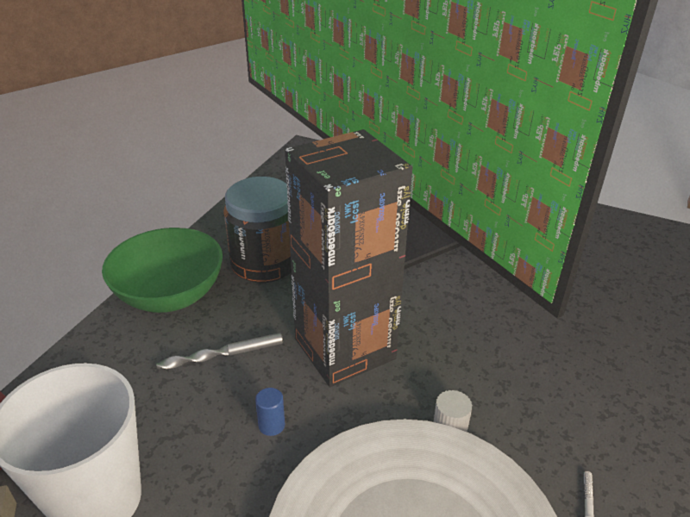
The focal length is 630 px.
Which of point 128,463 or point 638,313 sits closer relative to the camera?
point 128,463

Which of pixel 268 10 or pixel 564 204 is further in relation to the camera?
pixel 268 10

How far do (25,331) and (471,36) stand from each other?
167.1 cm

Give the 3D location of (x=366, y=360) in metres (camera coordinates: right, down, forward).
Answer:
(0.020, 0.093, 0.575)

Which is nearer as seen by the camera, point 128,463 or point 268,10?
point 128,463

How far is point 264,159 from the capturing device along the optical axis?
8.494 feet

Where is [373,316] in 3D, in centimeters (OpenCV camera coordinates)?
(2.5, 5.0, 54.5)

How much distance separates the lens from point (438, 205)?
0.631m

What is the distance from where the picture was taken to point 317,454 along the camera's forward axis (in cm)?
49.2

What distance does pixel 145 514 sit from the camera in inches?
18.55

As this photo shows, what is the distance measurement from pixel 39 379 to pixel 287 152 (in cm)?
24.2

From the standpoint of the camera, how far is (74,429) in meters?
0.477

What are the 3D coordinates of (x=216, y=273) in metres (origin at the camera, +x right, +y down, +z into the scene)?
(-0.128, 0.015, 0.634)

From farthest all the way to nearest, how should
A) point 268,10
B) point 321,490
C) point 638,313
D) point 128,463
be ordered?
1. point 268,10
2. point 638,313
3. point 321,490
4. point 128,463

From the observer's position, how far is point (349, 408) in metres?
0.551

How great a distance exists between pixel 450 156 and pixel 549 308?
16.4 centimetres

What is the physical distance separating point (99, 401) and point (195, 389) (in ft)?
0.360

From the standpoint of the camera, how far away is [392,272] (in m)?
0.526

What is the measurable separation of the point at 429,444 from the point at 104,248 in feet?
5.986

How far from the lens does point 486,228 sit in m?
0.580

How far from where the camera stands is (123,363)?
1.938ft

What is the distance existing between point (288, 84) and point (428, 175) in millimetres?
290

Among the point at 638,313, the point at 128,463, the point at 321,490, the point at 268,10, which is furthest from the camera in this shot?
the point at 268,10
